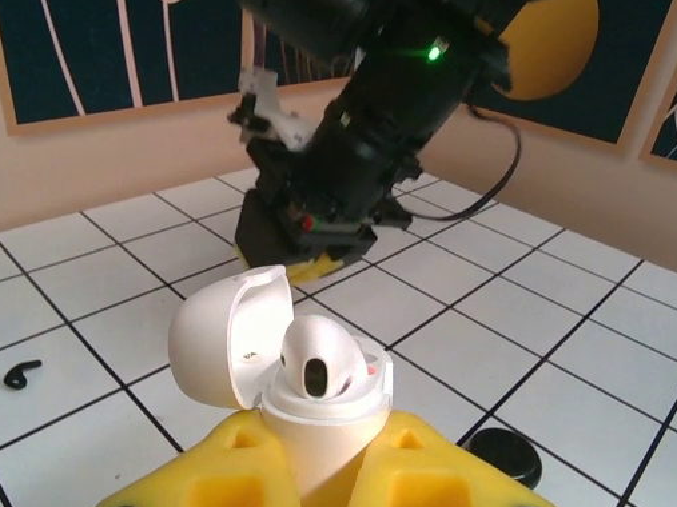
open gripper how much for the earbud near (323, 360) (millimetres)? 12
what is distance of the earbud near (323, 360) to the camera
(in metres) 0.081
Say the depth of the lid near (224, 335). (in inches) 3.2
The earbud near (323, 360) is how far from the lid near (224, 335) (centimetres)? 1.6
